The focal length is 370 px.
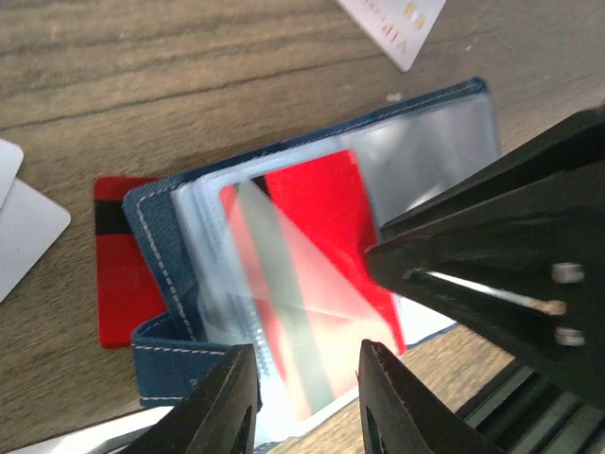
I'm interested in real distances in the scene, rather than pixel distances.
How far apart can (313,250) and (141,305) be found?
0.059 metres

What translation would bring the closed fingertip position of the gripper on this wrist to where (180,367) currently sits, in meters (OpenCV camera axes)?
(-0.039, 0.006, 0.016)

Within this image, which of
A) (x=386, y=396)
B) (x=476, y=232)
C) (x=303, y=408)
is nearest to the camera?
(x=386, y=396)

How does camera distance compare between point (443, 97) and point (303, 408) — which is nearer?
point (303, 408)

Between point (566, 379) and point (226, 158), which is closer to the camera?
point (566, 379)

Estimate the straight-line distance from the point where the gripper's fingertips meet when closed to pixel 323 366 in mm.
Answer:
40

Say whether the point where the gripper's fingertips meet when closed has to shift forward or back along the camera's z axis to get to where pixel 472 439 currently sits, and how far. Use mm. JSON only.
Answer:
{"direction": "back", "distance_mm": 43}

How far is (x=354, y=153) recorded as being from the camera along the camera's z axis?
13.9 cm

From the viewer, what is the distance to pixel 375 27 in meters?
0.164

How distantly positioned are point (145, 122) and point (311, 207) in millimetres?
61

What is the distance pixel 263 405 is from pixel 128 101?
0.109 m

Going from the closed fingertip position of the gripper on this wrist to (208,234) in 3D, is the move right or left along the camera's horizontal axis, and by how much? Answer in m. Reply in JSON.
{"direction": "left", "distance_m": 0.030}

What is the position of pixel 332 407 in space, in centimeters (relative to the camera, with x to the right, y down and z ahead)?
(0.9, 6.4, 13.4)

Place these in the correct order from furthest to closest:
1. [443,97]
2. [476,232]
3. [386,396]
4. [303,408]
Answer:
[443,97] > [303,408] > [476,232] > [386,396]

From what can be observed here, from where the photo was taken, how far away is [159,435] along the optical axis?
0.176 ft

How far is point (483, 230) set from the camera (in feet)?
0.320

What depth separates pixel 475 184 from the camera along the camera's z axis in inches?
4.77

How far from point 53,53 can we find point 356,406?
16.8 centimetres

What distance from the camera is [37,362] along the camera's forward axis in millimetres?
106

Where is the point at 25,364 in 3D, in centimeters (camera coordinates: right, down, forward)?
(-8.0, 3.8, 10.5)

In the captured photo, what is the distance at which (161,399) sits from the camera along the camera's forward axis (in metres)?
0.112

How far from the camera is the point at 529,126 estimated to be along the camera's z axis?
0.712 ft

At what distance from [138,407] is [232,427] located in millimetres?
64

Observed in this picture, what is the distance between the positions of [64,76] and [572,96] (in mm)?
281

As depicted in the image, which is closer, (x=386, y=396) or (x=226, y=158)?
(x=386, y=396)

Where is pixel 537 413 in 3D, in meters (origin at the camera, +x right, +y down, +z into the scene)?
(0.138, 0.109, 0.218)

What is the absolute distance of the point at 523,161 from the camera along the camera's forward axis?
0.367 ft
